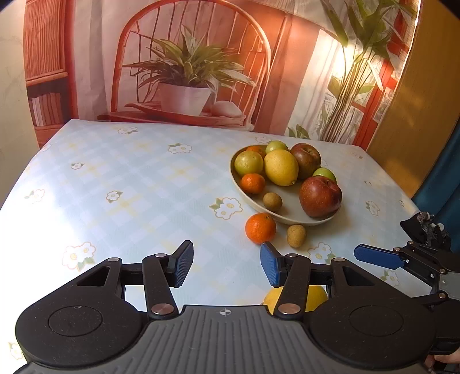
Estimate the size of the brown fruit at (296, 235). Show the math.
Real size ≈ 3.0 cm
Edge pixels: (295, 248), (297, 224)
Size in the image = sqrt((297 - 295)^2 + (248 - 224)^2) = 24 px
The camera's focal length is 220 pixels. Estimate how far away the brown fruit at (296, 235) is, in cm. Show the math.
Depth = focal length * real size / size in the image = 220 * 3.0 / 24 = 27.5 cm
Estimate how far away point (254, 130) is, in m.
0.631
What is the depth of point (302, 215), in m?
0.309
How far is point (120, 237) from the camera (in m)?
0.231
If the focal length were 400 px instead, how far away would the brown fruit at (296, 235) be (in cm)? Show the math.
Depth = focal length * real size / size in the image = 400 * 3.0 / 24 = 50.0 cm
